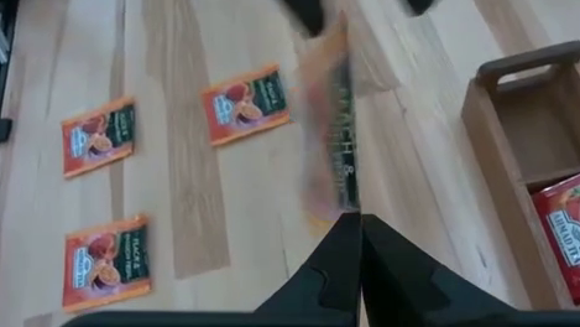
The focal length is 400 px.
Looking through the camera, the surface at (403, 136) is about three hundred twenty-three millimetres away.
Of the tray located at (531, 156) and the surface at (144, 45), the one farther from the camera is the surface at (144, 45).
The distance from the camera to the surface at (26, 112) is four hundred thirty-seven millimetres.
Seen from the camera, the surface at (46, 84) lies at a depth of four hundred forty-seven millimetres.
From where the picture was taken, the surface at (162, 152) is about three hundred seventy-four millimetres away.
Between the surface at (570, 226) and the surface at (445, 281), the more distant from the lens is the surface at (570, 226).
